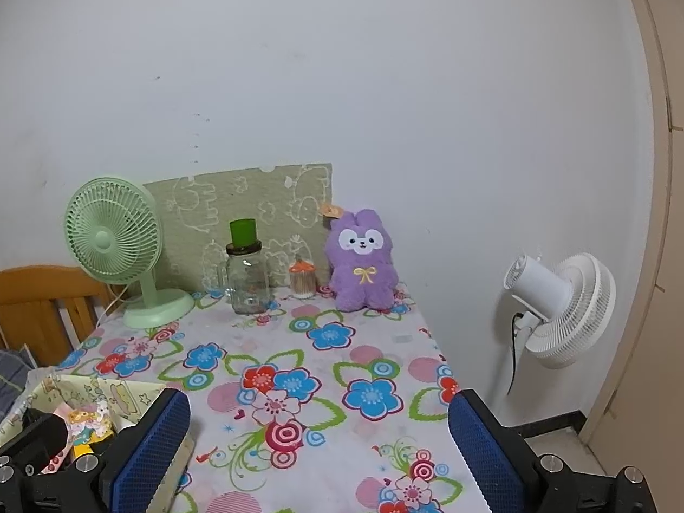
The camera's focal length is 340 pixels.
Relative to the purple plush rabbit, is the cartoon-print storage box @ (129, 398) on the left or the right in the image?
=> left
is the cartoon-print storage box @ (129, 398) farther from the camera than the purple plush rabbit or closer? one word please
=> closer
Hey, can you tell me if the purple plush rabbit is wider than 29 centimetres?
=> Nope
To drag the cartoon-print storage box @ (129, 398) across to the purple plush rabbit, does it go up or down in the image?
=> up
